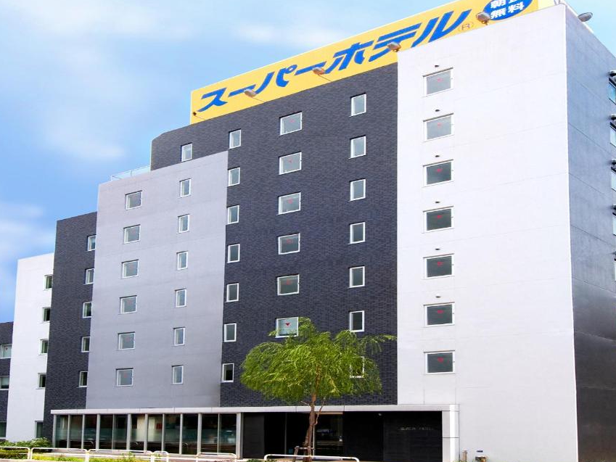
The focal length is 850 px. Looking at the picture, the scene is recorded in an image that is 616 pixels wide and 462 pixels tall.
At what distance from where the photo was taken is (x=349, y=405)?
41.9 metres

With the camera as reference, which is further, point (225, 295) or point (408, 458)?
point (225, 295)

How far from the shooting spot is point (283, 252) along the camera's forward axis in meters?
47.1

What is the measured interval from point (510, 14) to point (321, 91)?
10.9 m

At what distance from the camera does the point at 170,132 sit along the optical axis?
180ft

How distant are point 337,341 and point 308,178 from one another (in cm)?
1226

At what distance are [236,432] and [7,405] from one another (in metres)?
24.5

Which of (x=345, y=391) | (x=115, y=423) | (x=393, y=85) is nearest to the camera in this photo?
(x=345, y=391)

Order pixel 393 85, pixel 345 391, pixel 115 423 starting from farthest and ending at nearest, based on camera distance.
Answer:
pixel 115 423, pixel 393 85, pixel 345 391

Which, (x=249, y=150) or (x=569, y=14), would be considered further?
(x=249, y=150)

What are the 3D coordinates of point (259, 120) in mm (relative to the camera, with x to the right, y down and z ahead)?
(-2842, -6493, 49847)

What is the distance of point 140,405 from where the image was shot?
52.2 meters

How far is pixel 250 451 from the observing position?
45431mm

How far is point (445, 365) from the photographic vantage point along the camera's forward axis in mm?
39150

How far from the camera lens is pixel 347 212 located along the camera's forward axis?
145ft

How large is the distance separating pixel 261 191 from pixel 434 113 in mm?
11782

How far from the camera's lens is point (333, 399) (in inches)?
1673

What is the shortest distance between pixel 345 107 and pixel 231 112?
9616 mm

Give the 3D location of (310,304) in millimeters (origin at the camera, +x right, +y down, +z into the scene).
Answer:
(116, 3861, 45082)

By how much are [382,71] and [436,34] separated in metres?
4.08

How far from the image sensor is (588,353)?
37.0m

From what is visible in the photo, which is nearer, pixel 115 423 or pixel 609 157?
pixel 609 157

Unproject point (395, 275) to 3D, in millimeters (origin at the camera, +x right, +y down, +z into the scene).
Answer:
(4299, 2165, 41765)
